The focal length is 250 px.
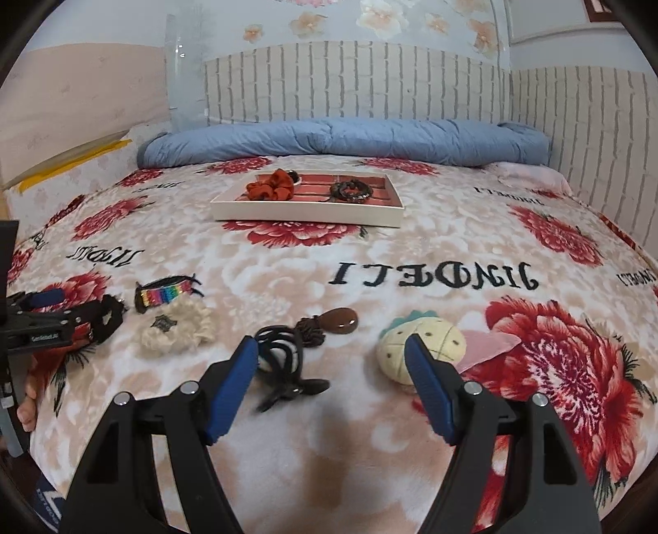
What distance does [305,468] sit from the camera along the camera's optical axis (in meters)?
0.108

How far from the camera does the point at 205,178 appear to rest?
0.694 m

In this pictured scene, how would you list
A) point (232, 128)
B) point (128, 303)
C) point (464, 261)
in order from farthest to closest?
1. point (232, 128)
2. point (464, 261)
3. point (128, 303)

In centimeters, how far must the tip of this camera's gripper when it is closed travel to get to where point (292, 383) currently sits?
4.1

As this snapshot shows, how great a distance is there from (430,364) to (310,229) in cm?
32.9

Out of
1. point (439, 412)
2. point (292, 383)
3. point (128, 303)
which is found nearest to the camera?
point (439, 412)

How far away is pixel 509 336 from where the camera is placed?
17.6 cm

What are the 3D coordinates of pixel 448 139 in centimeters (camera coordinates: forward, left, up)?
(83.3, -47.0, 51.6)

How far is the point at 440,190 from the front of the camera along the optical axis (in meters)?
0.559

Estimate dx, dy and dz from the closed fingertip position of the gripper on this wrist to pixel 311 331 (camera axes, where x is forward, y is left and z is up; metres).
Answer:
(0.061, 0.016, -0.011)

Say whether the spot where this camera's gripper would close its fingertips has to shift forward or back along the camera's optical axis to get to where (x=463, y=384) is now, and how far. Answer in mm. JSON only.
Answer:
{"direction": "back", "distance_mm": 56}

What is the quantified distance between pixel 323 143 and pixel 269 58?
0.756 metres

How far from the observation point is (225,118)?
4.035ft

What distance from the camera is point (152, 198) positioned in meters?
0.570

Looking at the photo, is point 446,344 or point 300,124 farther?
point 300,124

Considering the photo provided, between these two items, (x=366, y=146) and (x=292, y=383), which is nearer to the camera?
(x=292, y=383)

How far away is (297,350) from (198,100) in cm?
166.0

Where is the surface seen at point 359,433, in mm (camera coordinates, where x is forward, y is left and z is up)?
(129, -18, -99)

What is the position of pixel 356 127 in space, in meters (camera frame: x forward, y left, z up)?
(0.913, -0.107, 0.576)

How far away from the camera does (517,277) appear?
27.1 centimetres

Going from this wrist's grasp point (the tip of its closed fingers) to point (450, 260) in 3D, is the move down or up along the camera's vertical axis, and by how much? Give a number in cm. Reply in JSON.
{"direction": "up", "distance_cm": 4.8}

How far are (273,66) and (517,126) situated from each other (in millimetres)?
1301

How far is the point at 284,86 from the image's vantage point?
44.08 inches

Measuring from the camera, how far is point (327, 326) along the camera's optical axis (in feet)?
0.686

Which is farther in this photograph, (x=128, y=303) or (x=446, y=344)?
(x=128, y=303)

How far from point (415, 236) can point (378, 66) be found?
122.8 centimetres

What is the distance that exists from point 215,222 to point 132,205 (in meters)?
0.380
